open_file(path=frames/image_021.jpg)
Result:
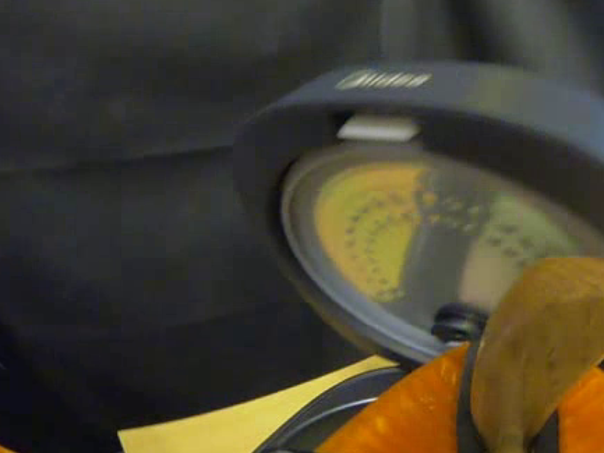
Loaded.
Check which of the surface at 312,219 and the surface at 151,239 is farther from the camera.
The surface at 151,239.
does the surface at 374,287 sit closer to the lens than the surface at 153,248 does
Yes.
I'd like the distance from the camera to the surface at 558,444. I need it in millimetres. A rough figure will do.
76mm.
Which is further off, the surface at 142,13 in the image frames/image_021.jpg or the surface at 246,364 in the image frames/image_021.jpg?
The surface at 246,364 in the image frames/image_021.jpg.
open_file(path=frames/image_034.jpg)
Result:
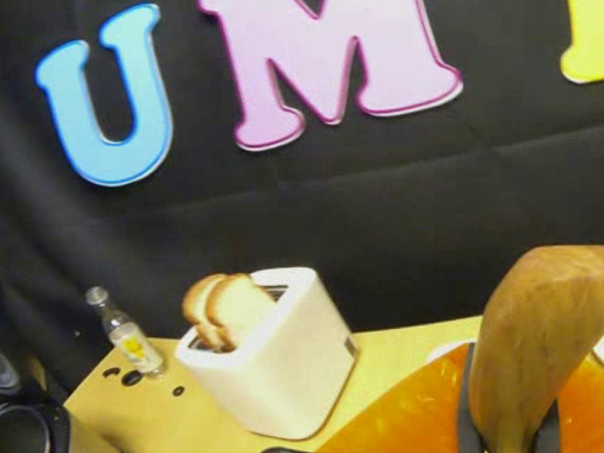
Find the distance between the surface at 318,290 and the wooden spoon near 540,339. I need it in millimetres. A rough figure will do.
494mm.
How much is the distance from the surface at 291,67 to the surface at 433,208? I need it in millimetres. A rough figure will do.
320mm.
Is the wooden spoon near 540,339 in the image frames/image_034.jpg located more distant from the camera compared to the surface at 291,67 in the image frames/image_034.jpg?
No.
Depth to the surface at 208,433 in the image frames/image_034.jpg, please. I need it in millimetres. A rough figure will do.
560mm.
